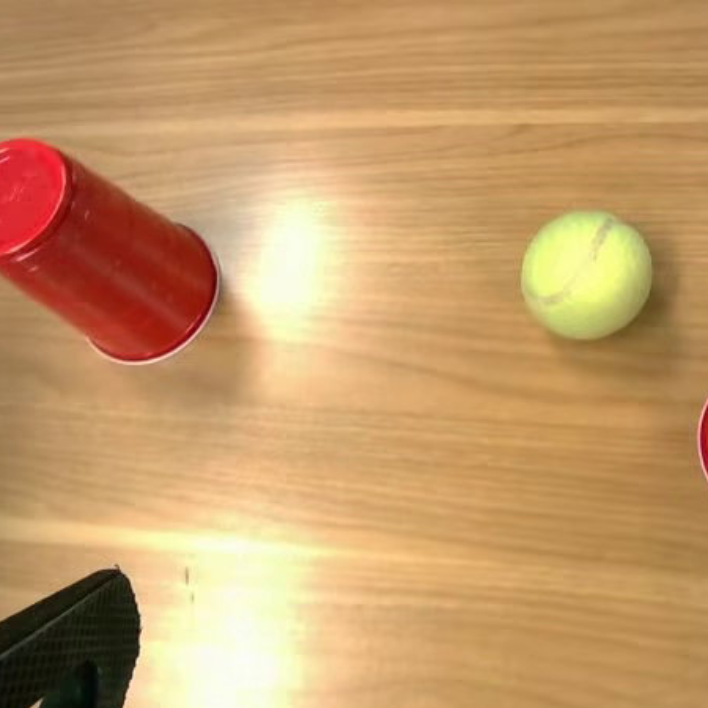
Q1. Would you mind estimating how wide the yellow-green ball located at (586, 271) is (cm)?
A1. 6.2 cm

